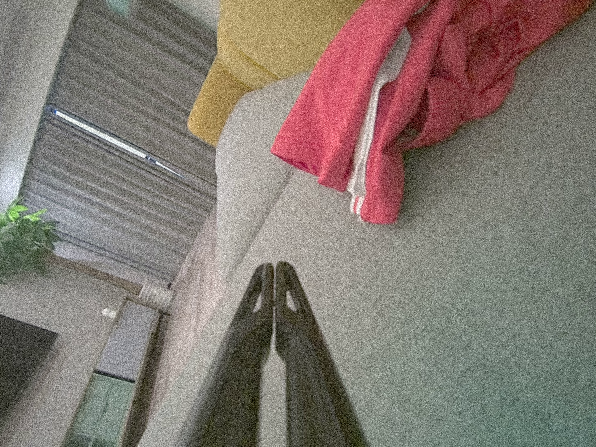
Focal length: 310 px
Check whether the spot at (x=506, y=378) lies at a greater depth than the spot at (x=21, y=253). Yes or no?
No
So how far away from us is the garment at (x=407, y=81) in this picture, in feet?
0.6 feet
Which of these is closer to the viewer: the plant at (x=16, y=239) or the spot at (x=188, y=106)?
The plant at (x=16, y=239)
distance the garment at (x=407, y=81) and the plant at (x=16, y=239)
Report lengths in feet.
11.9 feet
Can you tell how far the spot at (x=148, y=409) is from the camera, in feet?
6.9 feet
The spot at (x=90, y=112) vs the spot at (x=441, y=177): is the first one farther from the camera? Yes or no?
Yes
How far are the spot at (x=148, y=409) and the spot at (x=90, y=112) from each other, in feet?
10.0 feet
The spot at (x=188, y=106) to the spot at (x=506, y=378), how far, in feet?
12.4 feet
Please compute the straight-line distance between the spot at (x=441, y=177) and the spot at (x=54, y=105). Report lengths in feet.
13.5 feet
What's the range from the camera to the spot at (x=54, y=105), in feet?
10.1 feet
